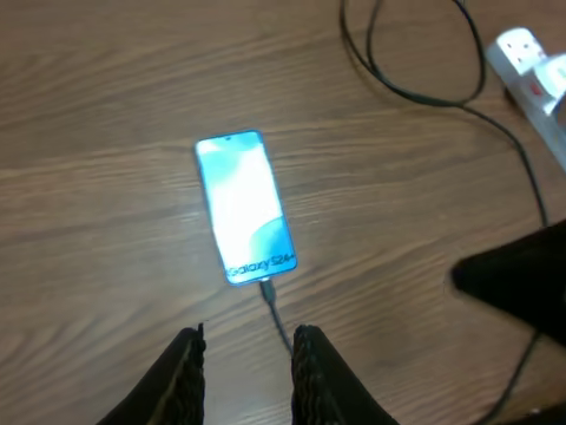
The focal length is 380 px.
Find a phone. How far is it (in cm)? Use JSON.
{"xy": [249, 223], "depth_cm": 40.1}
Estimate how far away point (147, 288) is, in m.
0.375
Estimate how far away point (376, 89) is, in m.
0.471
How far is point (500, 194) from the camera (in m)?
0.468
